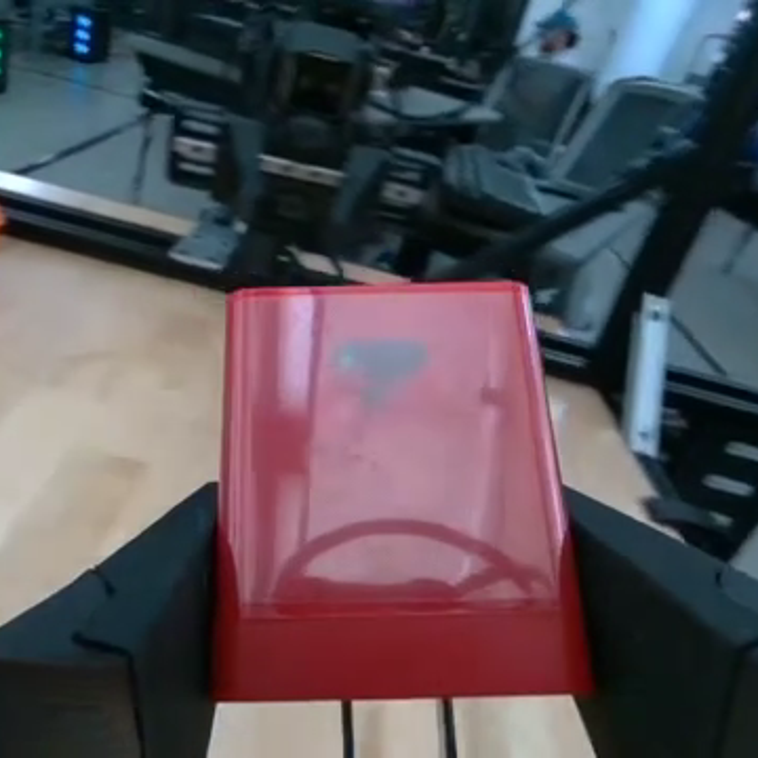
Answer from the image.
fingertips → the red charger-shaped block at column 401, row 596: 29 millimetres
